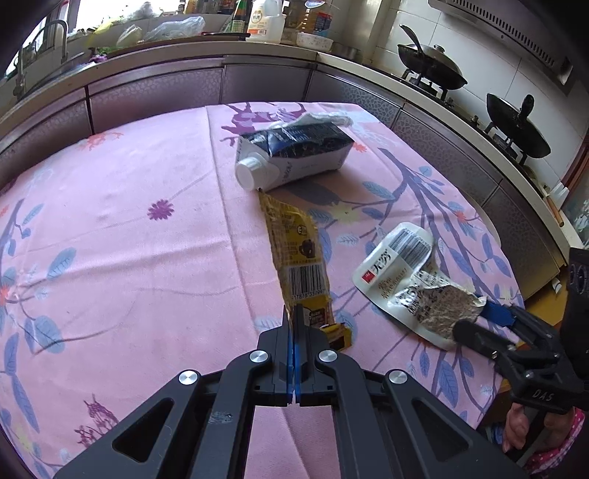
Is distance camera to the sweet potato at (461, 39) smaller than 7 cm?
Sweet potato not found
Give the pixel coordinates of the yellow snack wrapper.
(296, 251)
